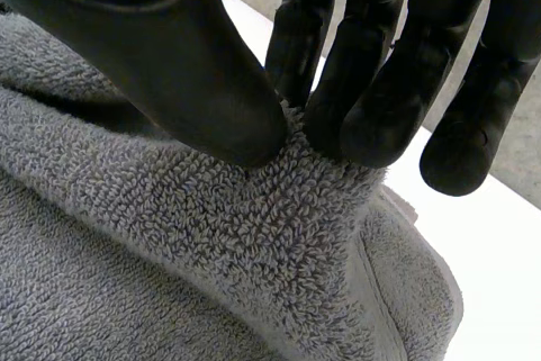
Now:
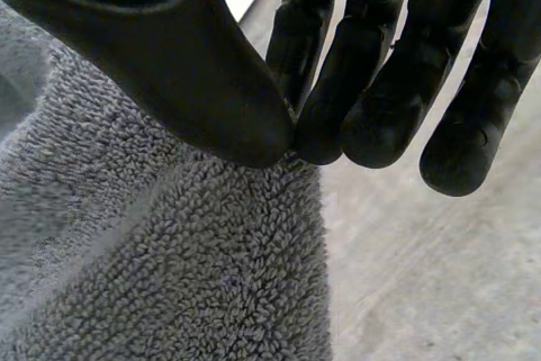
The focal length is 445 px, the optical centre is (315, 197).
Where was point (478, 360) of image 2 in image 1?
out of view
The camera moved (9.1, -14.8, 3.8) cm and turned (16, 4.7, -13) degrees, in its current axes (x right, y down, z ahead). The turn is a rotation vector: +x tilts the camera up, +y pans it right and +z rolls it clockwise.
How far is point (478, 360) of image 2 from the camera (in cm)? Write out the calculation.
Same point in image 1: out of view, so can't triangulate
Estimated depth ≈ 54.8 cm
